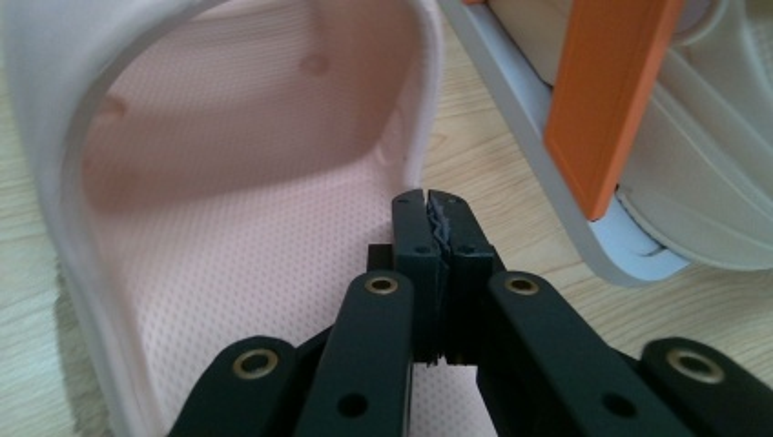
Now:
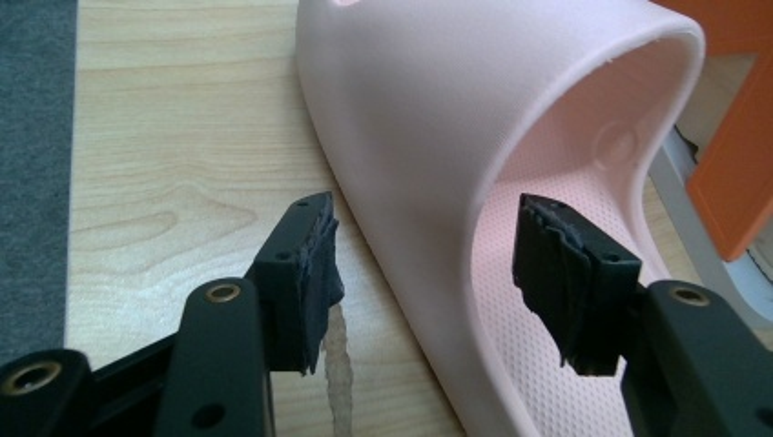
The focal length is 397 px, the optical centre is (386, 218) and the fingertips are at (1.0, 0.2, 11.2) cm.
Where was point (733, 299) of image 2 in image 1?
[601, 263]
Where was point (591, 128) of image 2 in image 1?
[363, 103]
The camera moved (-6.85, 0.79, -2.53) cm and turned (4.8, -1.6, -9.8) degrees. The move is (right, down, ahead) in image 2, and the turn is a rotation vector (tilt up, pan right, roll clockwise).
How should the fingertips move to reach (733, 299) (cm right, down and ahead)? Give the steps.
In image 1: (601, 263)
Lens distortion: small
With the camera's turn undone = (601, 263) rotated by (-4.8, 1.6, 9.8) degrees = (605, 336)
Disparity in x = 605 − 733 = -128 px
Pixels from centre = 605 − 386 = 219 px
Depth = (focal length × move right − pixels from centre × move ahead) ÷ disparity = (397 × (-6.85) − 219 × (-2.53)) ÷ (-128) = (-2719.45 − (-554.07)) ÷ (-128) = -2165.38 ÷ (-128) = 16.9 cm
Right of the camera = (x − centre x) × depth ÷ focal length = (733 − 386) × 16.9 ÷ 397 = 14.8 cm
Down from the camera = (y − centre y) × depth ÷ focal length = (299 − 218) × 16.9 ÷ 397 = 3.4 cm
Offset = (right, down, depth) − fingertips = (14.8, 3.4, 16.9) − (1.0, 0.2, 11.2) = (13.8, 3.2, 5.7) cm
Is that point where the fingertips would close? no
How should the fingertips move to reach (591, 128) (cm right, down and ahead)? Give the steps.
In image 1: (363, 103)
Lens distortion: small
With the camera's turn undone = (363, 103) rotated by (-4.8, 1.6, 9.8) degrees = (391, 137)
Disparity in x = 391 − 591 = -200 px
Pixels from centre = 391 − 386 = 5 px
Depth = (focal length × move right − pixels from centre × move ahead) ÷ disparity = (397 × (-6.85) − 5 × (-2.53)) ÷ (-200) = (-2719.45 − (-12.65)) ÷ (-200) = -2706.8 ÷ (-200) = 13.5 cm
Right of the camera = (x − centre x) × depth ÷ focal length = (591 − 386) × 13.5 ÷ 397 = 7.0 cm
Down from the camera = (y − centre y) × depth ÷ focal length = (128 − 218) × 13.5 ÷ 397 = -3.1 cm
Offset = (right, down, depth) − fingertips = (7.0, -3.1, 13.5) − (1.0, 0.2, 11.2) = (6.0, -3.3, 2.3) cm
Is that point where the fingertips would close? no
